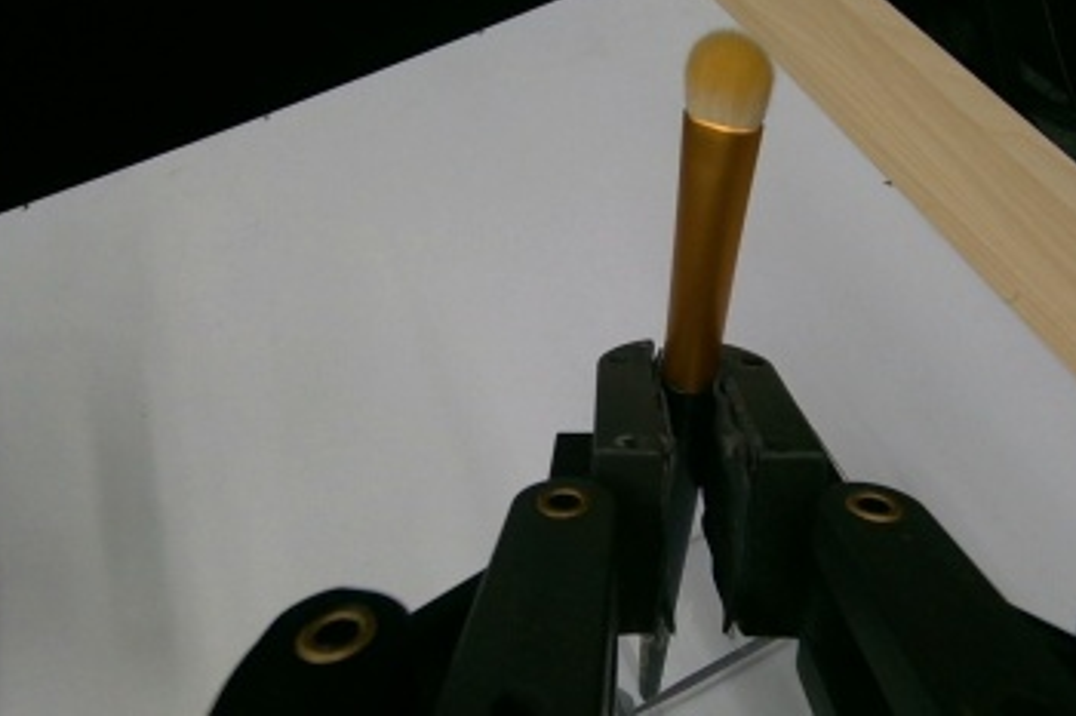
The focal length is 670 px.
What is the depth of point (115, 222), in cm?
32.9
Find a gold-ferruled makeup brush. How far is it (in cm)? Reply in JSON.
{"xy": [733, 75], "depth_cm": 7.1}
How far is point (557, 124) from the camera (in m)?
0.336
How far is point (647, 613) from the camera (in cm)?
7.6
